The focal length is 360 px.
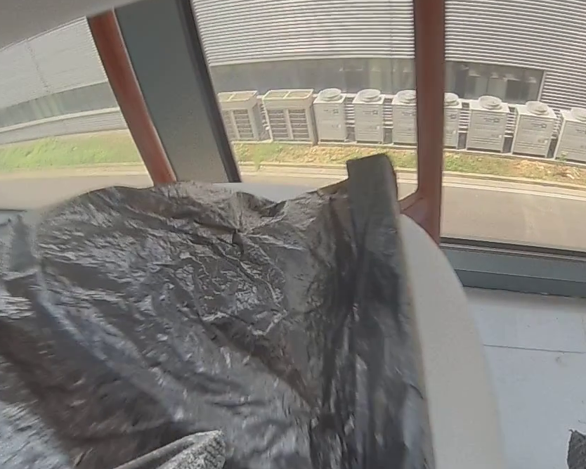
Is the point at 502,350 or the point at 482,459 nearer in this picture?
the point at 482,459

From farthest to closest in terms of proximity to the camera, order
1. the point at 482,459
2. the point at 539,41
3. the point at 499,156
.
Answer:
the point at 499,156, the point at 539,41, the point at 482,459

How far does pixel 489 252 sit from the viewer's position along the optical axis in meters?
0.681

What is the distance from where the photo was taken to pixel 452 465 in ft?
0.429

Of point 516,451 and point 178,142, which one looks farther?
point 178,142

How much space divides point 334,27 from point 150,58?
28.2 centimetres

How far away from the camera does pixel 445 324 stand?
0.190 m

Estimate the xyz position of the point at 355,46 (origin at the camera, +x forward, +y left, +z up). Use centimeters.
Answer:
(54.3, -8.7, 30.0)

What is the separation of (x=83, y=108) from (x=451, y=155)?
2.610 feet

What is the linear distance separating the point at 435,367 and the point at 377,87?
515 mm

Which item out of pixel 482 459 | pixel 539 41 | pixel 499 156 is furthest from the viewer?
pixel 499 156

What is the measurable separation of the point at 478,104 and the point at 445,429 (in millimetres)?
541

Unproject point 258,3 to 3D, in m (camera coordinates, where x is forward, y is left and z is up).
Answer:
(0.546, 0.070, 0.369)

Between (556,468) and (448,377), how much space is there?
1.605ft

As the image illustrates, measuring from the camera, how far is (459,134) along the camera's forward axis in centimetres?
57.2

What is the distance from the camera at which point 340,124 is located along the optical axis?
642mm

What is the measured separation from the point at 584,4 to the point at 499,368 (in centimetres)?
61.6

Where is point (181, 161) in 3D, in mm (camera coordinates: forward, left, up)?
(639, 195, 126)

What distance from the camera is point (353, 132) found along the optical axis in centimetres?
64.3

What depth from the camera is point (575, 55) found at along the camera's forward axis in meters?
0.412

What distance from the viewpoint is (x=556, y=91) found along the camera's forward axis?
45.8 centimetres

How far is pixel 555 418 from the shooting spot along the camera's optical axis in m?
0.455

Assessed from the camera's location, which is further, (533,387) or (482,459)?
(533,387)
